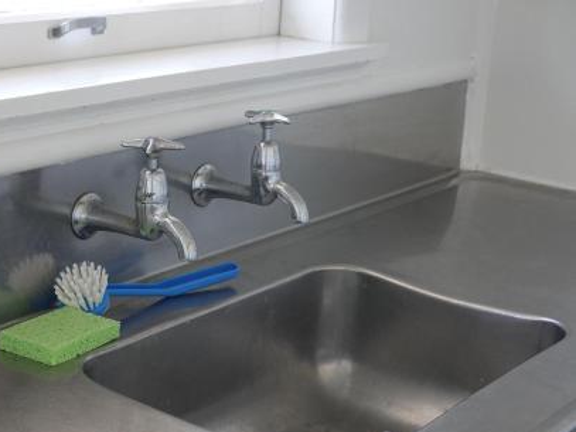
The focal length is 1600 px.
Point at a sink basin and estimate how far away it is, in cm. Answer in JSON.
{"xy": [323, 361], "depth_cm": 182.6}
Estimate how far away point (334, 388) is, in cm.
180.0
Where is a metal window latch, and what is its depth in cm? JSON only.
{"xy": [78, 26], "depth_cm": 173.0}
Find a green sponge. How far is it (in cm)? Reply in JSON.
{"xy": [58, 336], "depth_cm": 155.0}
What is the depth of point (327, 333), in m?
1.834
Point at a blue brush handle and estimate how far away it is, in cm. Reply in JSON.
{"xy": [177, 282], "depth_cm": 170.6}
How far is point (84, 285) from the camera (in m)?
1.619
